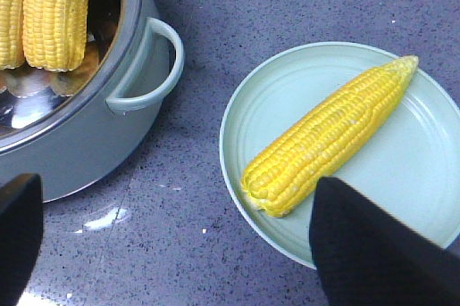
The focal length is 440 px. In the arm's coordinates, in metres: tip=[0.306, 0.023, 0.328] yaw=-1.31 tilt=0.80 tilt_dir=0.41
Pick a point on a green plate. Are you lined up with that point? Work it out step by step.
Green plate: pixel (410, 169)
Spot straight below the gripper: (225, 268)
Error right in the picture ≈ 0.153 m
Error up in the picture ≈ 0.076 m
Picture right, in the arm's axes = (cos(yaw), sin(yaw)) = (cos(-1.31), sin(-1.31)) = (0.258, -0.966)
Picture up, in the arm's axes = (-sin(yaw), cos(yaw)) = (0.966, 0.258)
Move = error right × picture right + error up × picture up = 0.153 × (0.258, -0.966) + 0.076 × (0.966, 0.258) = (0.113, -0.128) m
Target = tip + move = (0.306, 0.023) + (0.113, -0.128) = (0.419, -0.105) m
Length of the move = √(0.113² + (-0.128)²) = 0.171 m
Lined up (within 0.02 m)? 0.171 ≥ 0.02, so no
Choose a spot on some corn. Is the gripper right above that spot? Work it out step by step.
Corn: pixel (283, 174)
Spot straight below the gripper: (225, 268)
Error right in the picture ≈ 0.048 m
Error up in the picture ≈ 0.063 m
Picture right, in the arm's axes = (cos(yaw), sin(yaw)) = (cos(-1.31), sin(-1.31)) = (0.258, -0.966)
Picture up, in the arm's axes = (-sin(yaw), cos(yaw)) = (0.966, 0.258)
Move = error right × picture right + error up × picture up = 0.048 × (0.258, -0.966) + 0.063 × (0.966, 0.258) = (0.073, -0.030) m
Target = tip + move = (0.306, 0.023) + (0.073, -0.030) = (0.379, -0.007) m
Length of the move = √(0.073² + (-0.030)²) = 0.079 m
Lined up (within 0.02 m)? 0.079 ≥ 0.02, so no
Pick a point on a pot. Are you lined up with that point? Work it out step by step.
Pot: pixel (65, 128)
Spot straight below the gripper: (225, 268)
Error right in the picture ≈ -0.096 m
Error up in the picture ≈ 0.078 m
Picture right, in the arm's axes = (cos(yaw), sin(yaw)) = (cos(-1.31), sin(-1.31)) = (0.258, -0.966)
Picture up, in the arm's axes = (-sin(yaw), cos(yaw)) = (0.966, 0.258)
Move = error right × picture right + error up × picture up = -0.096 × (0.258, -0.966) + 0.078 × (0.966, 0.258) = (0.051, 0.113) m
Target = tip + move = (0.306, 0.023) + (0.051, 0.113) = (0.357, 0.136) m
Length of the move = √(0.051² + 0.113²) = 0.124 m
Lined up (within 0.02 m)? 0.124 ≥ 0.02, so no
